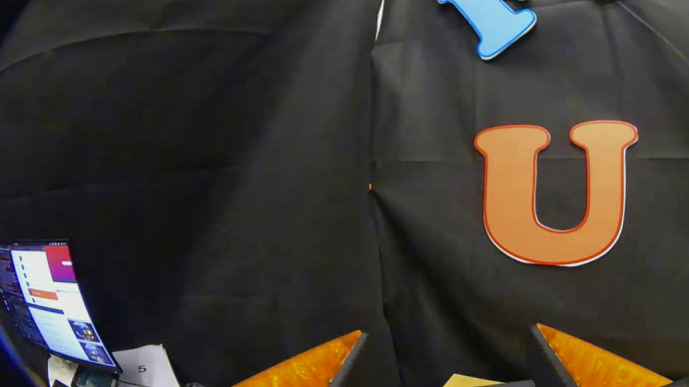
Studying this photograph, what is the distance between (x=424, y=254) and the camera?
0.653 meters

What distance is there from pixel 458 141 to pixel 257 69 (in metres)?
0.502

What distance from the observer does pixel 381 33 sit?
77.3cm

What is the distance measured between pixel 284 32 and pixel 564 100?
654mm

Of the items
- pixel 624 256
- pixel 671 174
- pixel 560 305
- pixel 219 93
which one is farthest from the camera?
pixel 219 93

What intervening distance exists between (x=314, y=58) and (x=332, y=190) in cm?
37.1

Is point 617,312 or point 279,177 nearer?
point 617,312

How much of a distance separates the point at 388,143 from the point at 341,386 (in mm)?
689

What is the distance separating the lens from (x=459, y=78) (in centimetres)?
62.4

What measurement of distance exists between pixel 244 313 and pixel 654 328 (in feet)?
2.819

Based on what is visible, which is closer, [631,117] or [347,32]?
[631,117]

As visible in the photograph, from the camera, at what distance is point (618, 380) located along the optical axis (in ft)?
0.185

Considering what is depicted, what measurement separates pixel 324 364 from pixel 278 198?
0.626 meters

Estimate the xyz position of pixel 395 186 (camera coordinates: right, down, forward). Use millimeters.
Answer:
(117, -19, 717)

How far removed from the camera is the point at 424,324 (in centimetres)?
68.5

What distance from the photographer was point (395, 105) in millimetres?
730

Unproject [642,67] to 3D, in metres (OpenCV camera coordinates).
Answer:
(0.455, -0.251, 0.301)

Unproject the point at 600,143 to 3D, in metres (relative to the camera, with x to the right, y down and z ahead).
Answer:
(0.410, -0.101, 0.386)

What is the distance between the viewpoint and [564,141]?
17.41 inches

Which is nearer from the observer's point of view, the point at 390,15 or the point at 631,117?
the point at 631,117

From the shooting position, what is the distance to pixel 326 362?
0.115 meters

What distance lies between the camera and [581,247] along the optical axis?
0.407m

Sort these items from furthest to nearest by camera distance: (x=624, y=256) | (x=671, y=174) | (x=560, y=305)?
(x=560, y=305)
(x=624, y=256)
(x=671, y=174)
